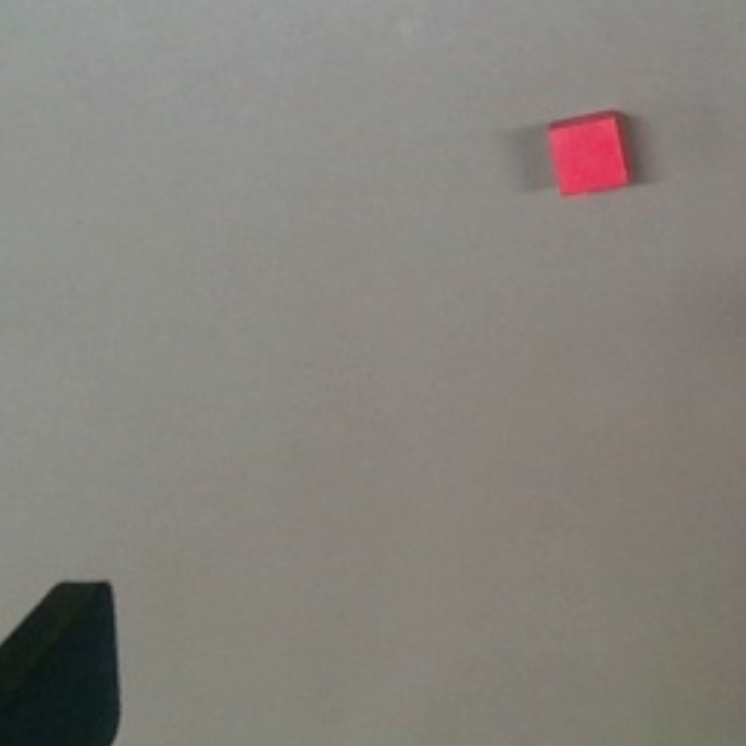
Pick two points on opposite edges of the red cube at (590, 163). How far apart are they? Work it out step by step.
Actual size ~ 3.8 cm
Opposite edges: (582, 119), (596, 190)
Apparent size = sqrt((596 - 582)**2 + (190 - 119)**2) = 72 px
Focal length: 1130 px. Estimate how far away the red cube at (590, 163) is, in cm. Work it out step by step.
Distance from the camera = focal length * actual size / apparent size = 1130 * 3.8 / 72 = 59.6 cm
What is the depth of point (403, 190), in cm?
61.4
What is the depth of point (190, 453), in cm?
65.8
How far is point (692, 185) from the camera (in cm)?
59.9
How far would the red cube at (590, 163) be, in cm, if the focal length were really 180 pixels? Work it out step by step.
Distance from the camera = focal length * actual size / apparent size = 180 * 3.8 / 72 = 9.5 cm
